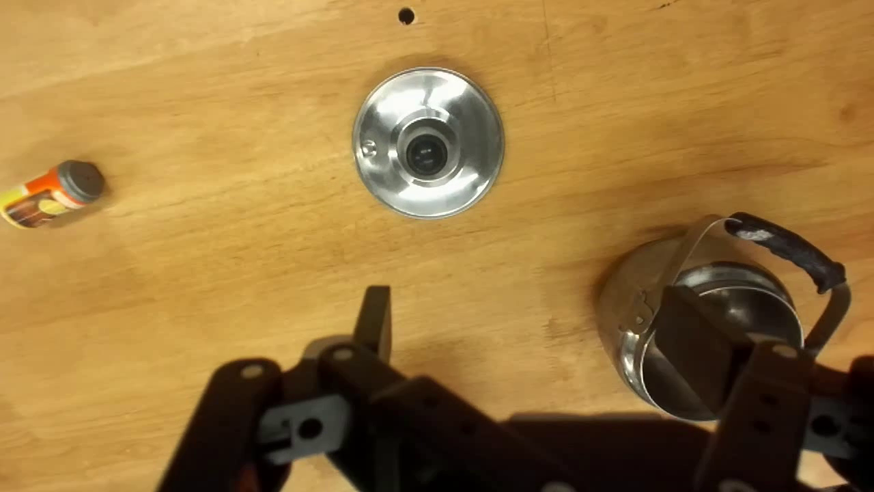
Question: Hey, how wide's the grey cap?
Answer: 25 millimetres

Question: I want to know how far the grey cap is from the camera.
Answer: 311 millimetres

